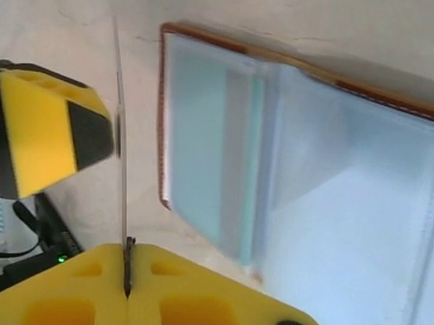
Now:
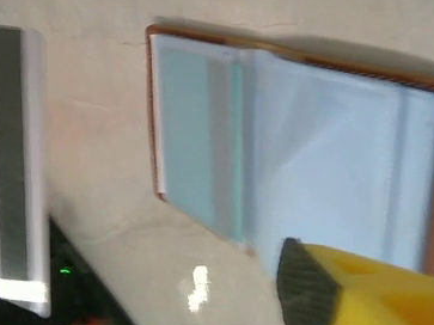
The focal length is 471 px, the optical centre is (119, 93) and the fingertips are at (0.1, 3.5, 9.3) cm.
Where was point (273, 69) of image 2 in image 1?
[299, 89]
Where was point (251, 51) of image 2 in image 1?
[276, 66]
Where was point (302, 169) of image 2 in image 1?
[323, 201]
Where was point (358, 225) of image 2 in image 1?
[383, 272]
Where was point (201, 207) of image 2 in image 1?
[207, 221]
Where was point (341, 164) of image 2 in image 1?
[369, 204]
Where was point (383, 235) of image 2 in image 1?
[412, 291]
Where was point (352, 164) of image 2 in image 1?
[382, 207]
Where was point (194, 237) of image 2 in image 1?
[197, 248]
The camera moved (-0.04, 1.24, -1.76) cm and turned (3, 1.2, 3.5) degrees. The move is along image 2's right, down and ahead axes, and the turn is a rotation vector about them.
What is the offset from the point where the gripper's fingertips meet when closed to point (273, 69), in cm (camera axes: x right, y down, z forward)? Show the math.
Match in image 1: (299, 89)
Lens distortion: small
Corrected for the turn = (299, 89) rotated by (-3, -1.2, -3.5) degrees = (288, 103)
Shift in y = 103 - 69 = 34 px
Pixels from centre = 103 - 93 = 10 px
Depth = (focal length × move down - pixels from centre × move ahead) / shift = (471 × 1.24 - 10 × (-1.76)) / 34 = (584.04 - (-17.6)) / 34 = 601.64 / 34 = 17.7 cm
Right of the camera = (x - centre x) × depth / focal length = (273 - 119) × 17.7 / 471 = 5.8 cm
Down from the camera = (y - centre y) × depth / focal length = (69 - 93) × 17.7 / 471 = -0.9 cm
Offset = (right, down, depth) - fingertips = (5.8, -0.9, 17.7) - (0.1, 3.5, 9.3) = (5.7, -4.4, 8.4) cm
Between the fingers? no
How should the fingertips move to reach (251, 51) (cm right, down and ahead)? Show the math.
Match in image 1: (276, 66)
Lens distortion: small
Corrected for the turn = (276, 66) rotated by (-3, -1.2, -3.5) degrees = (264, 82)
Shift in y = 82 - 51 = 31 px
Pixels from centre = 82 - 93 = -11 px
Depth = (focal length × move down - pixels from centre × move ahead) / shift = (471 × 1.24 - (-11) × (-1.76)) / 31 = (584.04 - 19.36) / 31 = 564.68 / 31 = 18.2 cm
Right of the camera = (x - centre x) × depth / focal length = (251 - 119) × 18.2 / 471 = 5.1 cm
Down from the camera = (y - centre y) × depth / focal length = (51 - 93) × 18.2 / 471 = -1.6 cm
Offset = (right, down, depth) - fingertips = (5.1, -1.6, 18.2) - (0.1, 3.5, 9.3) = (5.0, -5.1, 8.9) cm
Between the fingers? no
